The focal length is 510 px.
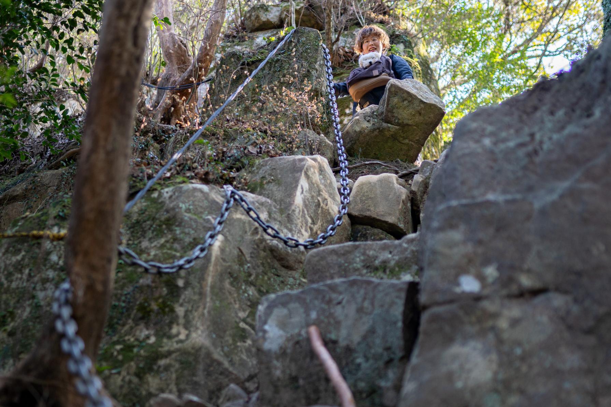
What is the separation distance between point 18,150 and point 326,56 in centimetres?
394

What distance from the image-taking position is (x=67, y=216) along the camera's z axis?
3.12 metres

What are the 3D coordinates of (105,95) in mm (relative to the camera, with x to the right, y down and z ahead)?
(-739, -400, 1881)

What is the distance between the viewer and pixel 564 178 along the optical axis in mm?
1978

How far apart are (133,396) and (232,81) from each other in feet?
17.5

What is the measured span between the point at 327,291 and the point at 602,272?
1126mm

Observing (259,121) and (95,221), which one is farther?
(259,121)

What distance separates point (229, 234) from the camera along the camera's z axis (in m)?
3.15

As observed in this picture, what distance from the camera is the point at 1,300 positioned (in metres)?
2.83

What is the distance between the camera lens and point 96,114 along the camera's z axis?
1.88 m

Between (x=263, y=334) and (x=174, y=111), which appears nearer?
(x=263, y=334)

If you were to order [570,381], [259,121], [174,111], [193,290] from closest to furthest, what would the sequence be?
[570,381] < [193,290] < [259,121] < [174,111]

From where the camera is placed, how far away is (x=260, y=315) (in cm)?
241

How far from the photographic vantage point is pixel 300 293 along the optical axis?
7.95 ft

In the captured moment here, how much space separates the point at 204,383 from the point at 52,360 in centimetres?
90

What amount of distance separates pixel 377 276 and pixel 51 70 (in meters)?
4.29

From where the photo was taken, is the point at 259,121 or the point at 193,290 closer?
the point at 193,290

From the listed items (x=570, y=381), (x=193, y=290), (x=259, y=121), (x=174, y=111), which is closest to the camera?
(x=570, y=381)

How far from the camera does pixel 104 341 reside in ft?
8.57

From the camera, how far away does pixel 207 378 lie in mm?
2555

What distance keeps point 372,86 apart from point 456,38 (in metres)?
6.84

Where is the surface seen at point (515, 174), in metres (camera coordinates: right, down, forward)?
(0.87, -0.12, 2.11)

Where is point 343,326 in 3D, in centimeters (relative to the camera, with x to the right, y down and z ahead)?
(17, 55, 229)
